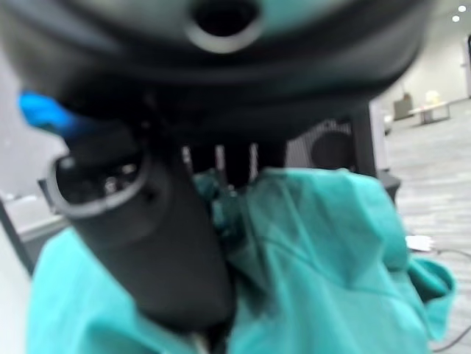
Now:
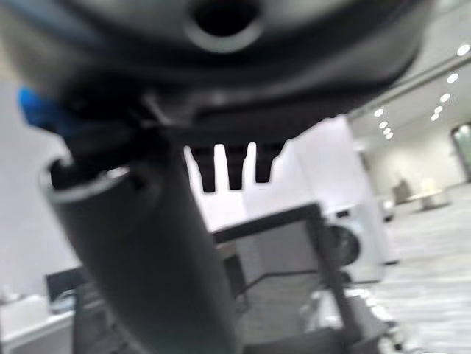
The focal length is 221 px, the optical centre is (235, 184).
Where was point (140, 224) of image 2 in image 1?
on the gripper
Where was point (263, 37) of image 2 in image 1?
on the gripper
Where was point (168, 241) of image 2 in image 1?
on the gripper
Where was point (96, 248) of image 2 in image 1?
on the gripper
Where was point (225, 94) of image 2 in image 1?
moved
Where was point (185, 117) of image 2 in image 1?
on the gripper
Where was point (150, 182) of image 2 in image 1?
on the gripper
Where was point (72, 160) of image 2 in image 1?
on the gripper
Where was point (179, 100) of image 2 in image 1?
on the gripper
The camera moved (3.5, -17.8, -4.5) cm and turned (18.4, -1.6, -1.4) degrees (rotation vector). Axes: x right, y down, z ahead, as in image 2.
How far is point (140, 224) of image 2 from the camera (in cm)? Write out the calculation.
Same point in image 1: it moves with the camera, so can't triangulate
Estimated depth ≈ 6.6 cm
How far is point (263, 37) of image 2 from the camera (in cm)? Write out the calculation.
Same point in image 1: it moves with the camera, so can't triangulate
Estimated depth ≈ 4.5 cm
